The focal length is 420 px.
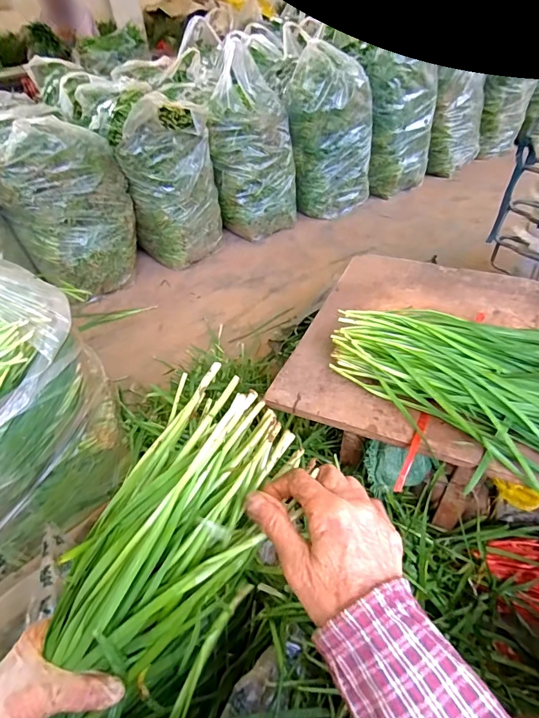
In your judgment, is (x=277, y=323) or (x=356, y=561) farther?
(x=277, y=323)

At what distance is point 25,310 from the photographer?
0.524 meters

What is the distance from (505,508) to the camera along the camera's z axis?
2.605 ft

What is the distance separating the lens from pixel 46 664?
11.89 inches

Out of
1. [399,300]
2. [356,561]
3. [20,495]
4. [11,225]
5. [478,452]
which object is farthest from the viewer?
[11,225]

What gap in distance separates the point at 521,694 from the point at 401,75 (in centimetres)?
178.3

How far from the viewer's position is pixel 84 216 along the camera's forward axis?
124.4 centimetres

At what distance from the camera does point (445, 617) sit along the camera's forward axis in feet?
1.849

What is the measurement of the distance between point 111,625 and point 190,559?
2.74 inches

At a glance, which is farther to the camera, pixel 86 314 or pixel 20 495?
pixel 86 314

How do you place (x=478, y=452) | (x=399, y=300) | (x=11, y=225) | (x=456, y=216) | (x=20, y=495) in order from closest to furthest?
(x=478, y=452)
(x=20, y=495)
(x=399, y=300)
(x=11, y=225)
(x=456, y=216)

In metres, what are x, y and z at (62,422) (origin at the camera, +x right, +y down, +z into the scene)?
(-0.286, 0.088, 0.581)

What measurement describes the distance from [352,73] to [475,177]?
2.577 feet

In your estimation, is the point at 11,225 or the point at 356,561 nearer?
the point at 356,561

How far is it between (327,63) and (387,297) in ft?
3.754

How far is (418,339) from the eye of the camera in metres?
0.523

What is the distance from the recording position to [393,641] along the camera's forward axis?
0.732 ft

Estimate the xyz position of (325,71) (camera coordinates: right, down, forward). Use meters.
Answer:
(0.190, -0.965, 1.410)

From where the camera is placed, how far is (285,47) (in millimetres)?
1801

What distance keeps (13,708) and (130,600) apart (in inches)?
3.80

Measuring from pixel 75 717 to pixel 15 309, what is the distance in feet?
1.372

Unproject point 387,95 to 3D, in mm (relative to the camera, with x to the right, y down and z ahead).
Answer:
(441, -985, 1566)

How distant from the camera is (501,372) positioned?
479 millimetres
